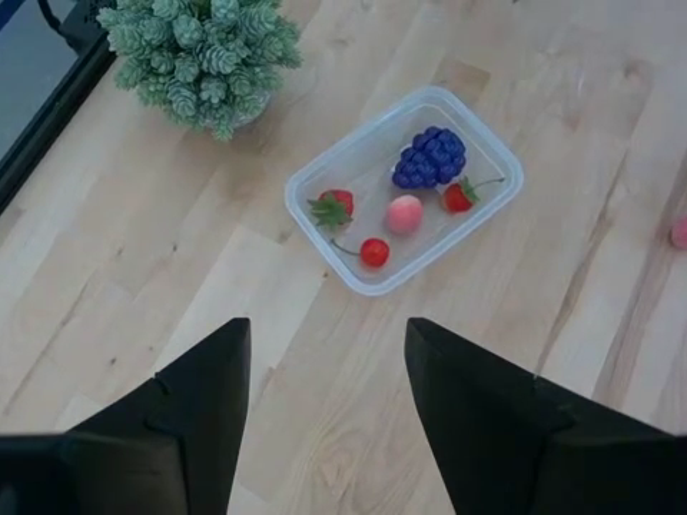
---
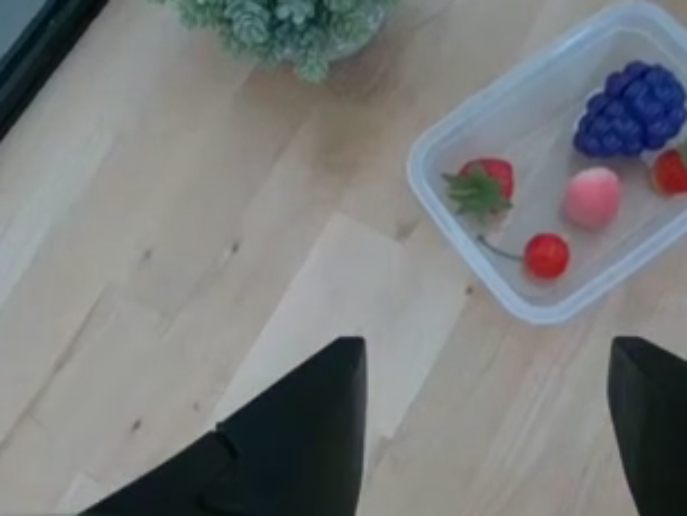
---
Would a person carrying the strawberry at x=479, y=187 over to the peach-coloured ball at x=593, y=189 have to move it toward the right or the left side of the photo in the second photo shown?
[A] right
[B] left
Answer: A
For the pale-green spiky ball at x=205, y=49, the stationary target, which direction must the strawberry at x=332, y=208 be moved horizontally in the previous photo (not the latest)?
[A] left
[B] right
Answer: A
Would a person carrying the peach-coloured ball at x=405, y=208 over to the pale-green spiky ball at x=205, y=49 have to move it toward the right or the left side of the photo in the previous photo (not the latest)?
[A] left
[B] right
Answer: A
